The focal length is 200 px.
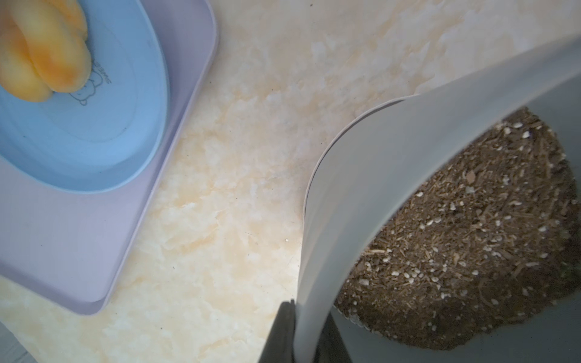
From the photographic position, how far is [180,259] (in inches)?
9.72

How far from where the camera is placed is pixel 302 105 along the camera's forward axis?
0.640 feet

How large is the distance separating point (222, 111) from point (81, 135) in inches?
5.73

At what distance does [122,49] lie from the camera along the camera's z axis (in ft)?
0.60

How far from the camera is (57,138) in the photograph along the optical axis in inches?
8.09

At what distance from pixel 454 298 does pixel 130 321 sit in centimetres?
37.6

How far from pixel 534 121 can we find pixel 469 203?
0.05m

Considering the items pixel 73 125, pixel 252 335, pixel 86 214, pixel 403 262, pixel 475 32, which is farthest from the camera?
pixel 252 335

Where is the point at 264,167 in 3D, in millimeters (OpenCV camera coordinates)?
(-33, -22, 212)

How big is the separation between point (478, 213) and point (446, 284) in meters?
0.05

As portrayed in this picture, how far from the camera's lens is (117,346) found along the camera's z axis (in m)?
0.29

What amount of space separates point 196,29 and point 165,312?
312mm

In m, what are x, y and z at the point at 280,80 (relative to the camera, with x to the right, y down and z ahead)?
(-0.014, -0.095, 0.190)

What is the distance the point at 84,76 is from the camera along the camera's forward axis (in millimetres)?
178

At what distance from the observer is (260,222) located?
0.754 ft

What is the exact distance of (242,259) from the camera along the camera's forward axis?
244mm

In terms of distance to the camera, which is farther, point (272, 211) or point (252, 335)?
point (252, 335)

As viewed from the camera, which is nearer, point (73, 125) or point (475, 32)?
point (475, 32)

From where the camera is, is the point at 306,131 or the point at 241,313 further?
the point at 241,313

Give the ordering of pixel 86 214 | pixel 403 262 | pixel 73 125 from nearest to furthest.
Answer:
pixel 403 262 < pixel 73 125 < pixel 86 214

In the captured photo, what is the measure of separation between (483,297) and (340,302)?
0.307ft

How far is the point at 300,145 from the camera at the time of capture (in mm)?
205

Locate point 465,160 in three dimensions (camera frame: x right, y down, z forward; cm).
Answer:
(10.1, -1.7, 12.1)
